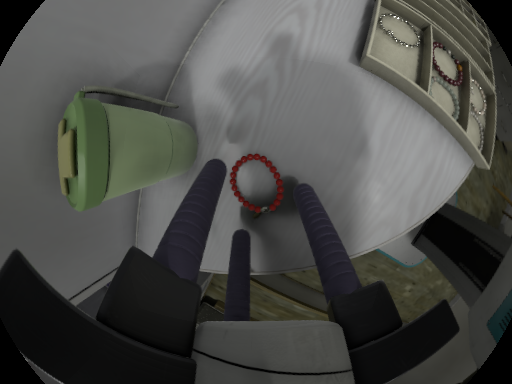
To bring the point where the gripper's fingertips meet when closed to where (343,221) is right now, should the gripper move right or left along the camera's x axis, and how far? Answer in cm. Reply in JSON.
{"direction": "right", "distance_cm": 8.8}

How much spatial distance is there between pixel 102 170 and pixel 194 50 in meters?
0.182

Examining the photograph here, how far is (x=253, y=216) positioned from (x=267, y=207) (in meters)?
0.018

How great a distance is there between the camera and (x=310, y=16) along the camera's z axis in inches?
4.31

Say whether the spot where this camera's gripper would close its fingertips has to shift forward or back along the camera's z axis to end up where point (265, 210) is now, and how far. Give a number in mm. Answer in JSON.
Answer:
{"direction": "forward", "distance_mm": 23}

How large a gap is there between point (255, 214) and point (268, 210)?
0.048ft

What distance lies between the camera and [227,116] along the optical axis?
0.526 ft

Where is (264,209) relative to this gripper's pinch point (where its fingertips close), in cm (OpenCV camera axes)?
(1.0, 1.2, 2.3)

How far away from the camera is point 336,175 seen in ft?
0.477

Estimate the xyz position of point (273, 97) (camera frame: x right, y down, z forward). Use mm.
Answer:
(16, -89, 145)

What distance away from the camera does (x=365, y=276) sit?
900 mm

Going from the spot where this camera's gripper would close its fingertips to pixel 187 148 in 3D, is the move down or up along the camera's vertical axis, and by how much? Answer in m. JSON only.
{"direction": "up", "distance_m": 0.047}

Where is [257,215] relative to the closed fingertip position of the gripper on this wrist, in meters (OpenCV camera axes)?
(0.003, 0.018, 0.029)

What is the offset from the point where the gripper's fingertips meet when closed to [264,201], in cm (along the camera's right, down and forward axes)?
(1.0, 0.4, 2.9)

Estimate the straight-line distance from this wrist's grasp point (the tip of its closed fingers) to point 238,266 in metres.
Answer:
0.056

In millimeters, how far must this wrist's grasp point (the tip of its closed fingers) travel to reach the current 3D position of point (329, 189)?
71

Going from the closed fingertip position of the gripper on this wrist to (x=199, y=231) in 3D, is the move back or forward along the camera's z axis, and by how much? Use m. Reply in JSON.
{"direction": "back", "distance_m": 0.081}

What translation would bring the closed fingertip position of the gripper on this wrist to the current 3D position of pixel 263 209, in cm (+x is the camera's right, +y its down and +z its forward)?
(0.9, 1.2, 2.4)

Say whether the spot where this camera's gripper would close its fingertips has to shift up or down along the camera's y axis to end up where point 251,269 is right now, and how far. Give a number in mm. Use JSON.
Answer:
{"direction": "down", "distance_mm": 88}

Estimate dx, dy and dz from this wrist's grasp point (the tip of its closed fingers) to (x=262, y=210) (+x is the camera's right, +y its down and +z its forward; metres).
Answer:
(0.008, 0.013, 0.024)
